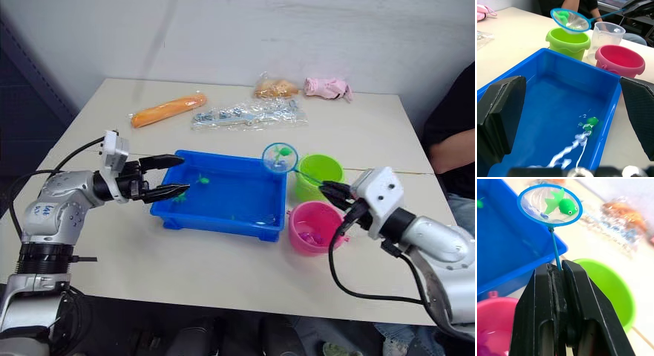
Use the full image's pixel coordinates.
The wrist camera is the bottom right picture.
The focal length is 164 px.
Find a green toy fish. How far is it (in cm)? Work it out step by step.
Position in the image: (562, 202)
Edge pixels: (545, 200), (573, 202)
Size in the image = √((573 − 545)² + (202 − 200)²) = 28 px
Physical size ≈ 3.3 cm
Depth = focal length × physical size / size in the image = 164 × 3.3 / 28 = 19.3 cm
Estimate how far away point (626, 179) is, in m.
0.58
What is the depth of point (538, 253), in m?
0.32
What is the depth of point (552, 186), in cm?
20.0
